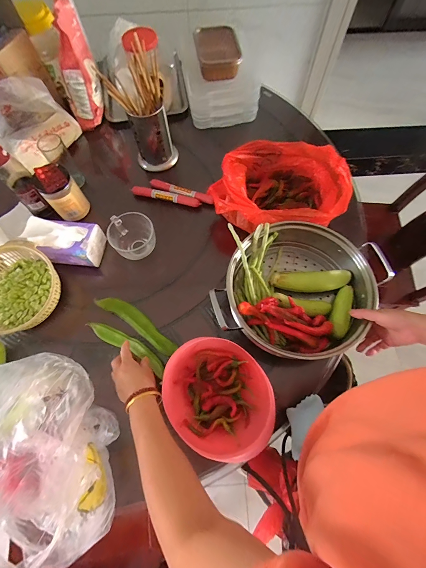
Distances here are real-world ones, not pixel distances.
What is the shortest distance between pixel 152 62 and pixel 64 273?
0.534 m

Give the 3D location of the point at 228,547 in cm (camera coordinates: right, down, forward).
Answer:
(1.4, 24.8, 25.2)

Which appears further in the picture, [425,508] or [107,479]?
[107,479]

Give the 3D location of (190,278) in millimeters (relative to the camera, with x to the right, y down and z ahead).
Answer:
(-60, -15, 722)

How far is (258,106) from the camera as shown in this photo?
31.16 inches

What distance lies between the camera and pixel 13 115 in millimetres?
727

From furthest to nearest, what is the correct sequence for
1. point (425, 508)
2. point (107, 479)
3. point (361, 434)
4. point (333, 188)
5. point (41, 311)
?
point (333, 188) → point (41, 311) → point (107, 479) → point (361, 434) → point (425, 508)

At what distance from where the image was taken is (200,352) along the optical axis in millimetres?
535

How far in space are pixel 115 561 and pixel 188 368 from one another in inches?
24.34

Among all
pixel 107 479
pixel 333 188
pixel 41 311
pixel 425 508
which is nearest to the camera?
pixel 425 508

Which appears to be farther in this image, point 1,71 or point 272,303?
point 1,71

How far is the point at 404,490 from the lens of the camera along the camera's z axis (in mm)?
203

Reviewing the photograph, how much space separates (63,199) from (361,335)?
0.734m

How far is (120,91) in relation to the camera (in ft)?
2.021

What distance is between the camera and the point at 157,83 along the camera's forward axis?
0.646 m

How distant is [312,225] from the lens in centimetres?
59.8

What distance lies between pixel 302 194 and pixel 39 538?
0.839 metres

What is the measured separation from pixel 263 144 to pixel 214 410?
590mm

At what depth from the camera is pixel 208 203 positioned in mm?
716

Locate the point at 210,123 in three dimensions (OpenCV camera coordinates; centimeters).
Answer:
(-0.8, -49.0, 81.8)

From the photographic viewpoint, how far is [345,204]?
58.7 centimetres

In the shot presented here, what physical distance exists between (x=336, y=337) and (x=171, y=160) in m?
0.665

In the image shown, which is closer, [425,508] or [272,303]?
[425,508]
